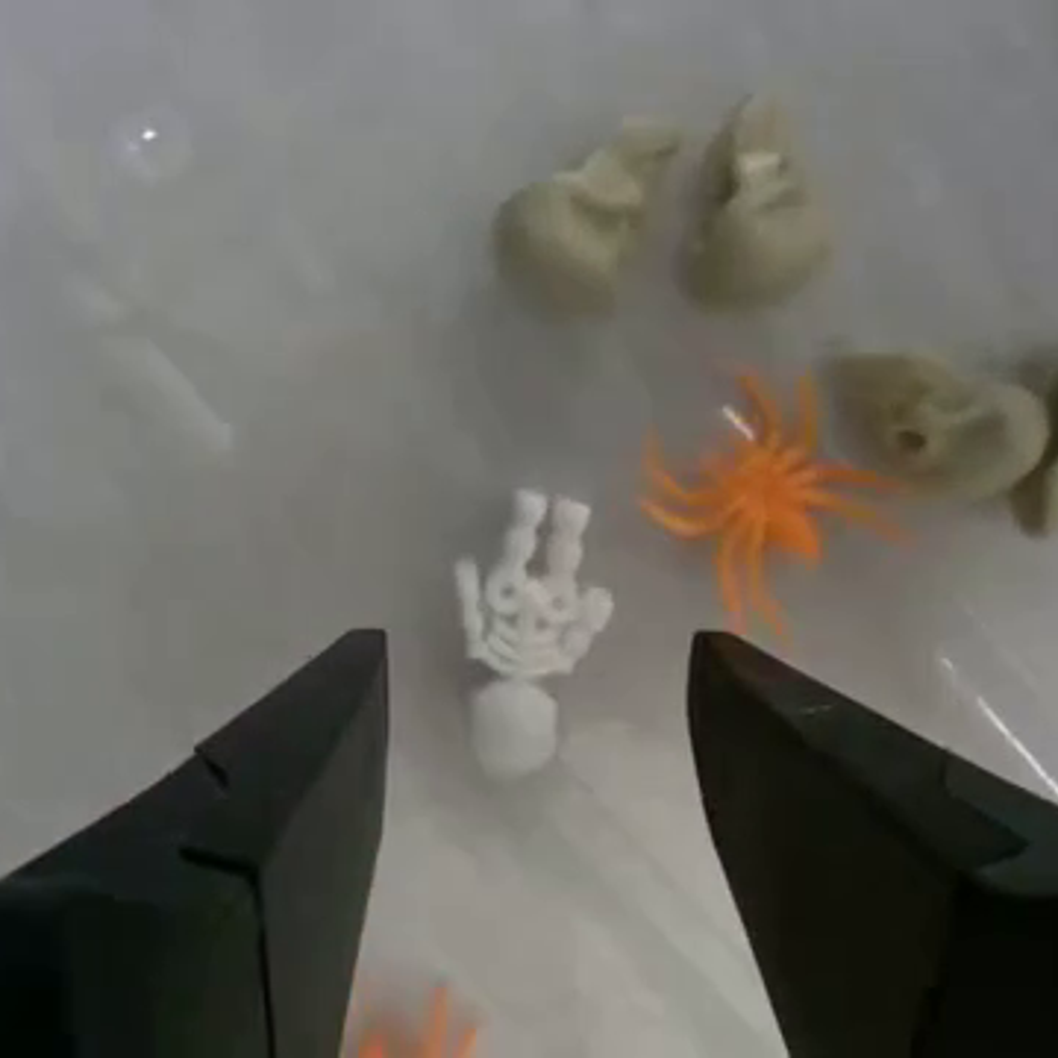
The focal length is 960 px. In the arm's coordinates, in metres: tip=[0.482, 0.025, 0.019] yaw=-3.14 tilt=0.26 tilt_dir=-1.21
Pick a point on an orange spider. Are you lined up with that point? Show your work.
Orange spider: at (756, 498)
Spot straight below the gripper: (565, 651)
Offset right in the picture ≈ 0.024 m
Offset up in the picture ≈ 0.021 m
Picture right, in the arm's axes = (cos(yaw), sin(yaw)) = (cos(-3.14), sin(-3.14)) = (-1.000, -0.002)
Picture up, in the arm's axes = (-sin(yaw), cos(yaw)) = (0.002, -1.000)
Move = offset right * picture right + offset up * picture up = 0.024 * (-1.000, -0.002) + 0.021 * (0.002, -1.000) = (-0.024, -0.021) m
Target = tip + move = (0.482, 0.025) + (-0.024, -0.021) = (0.458, 0.004) m
Distance to move = sqrt((-0.024)^2 + (-0.021)^2) = 0.032 m
Lined up (within 0.02 m)? 0.032 >= 0.02, so no
